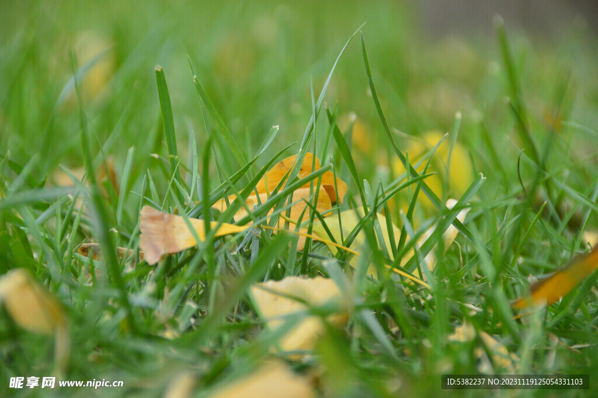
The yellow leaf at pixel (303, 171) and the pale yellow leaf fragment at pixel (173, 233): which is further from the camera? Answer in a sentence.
As for the yellow leaf at pixel (303, 171) and the pale yellow leaf fragment at pixel (173, 233), the farther away is the yellow leaf.

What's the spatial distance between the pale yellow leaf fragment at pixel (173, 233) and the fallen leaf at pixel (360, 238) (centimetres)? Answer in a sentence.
Measured in 3D, the distance from the pale yellow leaf fragment at pixel (173, 233) to the fallen leaf at pixel (360, 238) is 7.6 centimetres.

